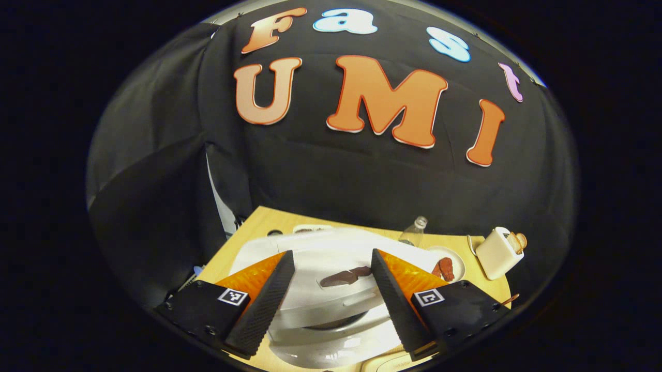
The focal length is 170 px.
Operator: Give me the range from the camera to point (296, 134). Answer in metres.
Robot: Its depth is about 0.555 m.
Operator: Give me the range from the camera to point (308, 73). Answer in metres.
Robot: Its depth is about 0.416 m.
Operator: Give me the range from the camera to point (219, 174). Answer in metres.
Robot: Its depth is about 0.755 m.
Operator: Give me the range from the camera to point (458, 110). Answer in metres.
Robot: Its depth is about 0.379 m.
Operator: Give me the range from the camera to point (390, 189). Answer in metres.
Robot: Its depth is about 0.589 m.
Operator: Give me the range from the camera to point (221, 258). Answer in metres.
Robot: Its depth is about 0.397 m.
